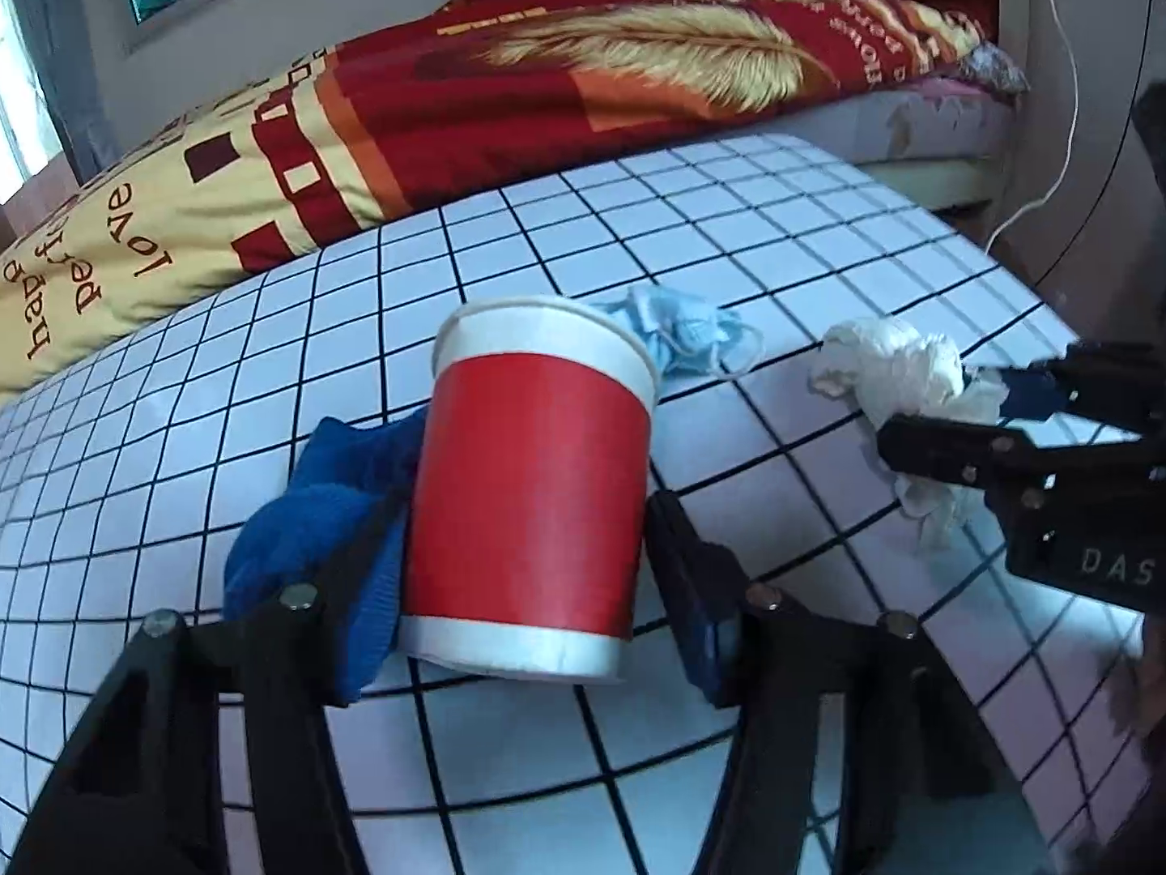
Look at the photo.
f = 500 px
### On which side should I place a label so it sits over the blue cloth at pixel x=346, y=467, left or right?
left

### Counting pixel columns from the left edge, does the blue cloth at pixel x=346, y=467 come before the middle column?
yes

